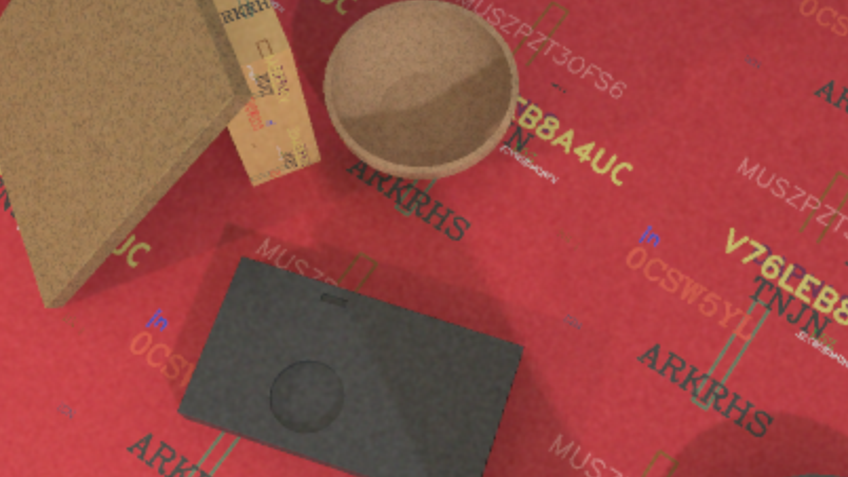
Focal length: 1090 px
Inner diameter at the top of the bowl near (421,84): 3.7 inches
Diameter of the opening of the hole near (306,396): 1.5 inches
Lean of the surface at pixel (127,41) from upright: 45°
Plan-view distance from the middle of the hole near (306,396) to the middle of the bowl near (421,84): 6.8 inches
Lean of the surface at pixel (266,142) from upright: 0°
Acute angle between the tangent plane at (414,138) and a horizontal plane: 1°
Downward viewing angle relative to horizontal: 69°
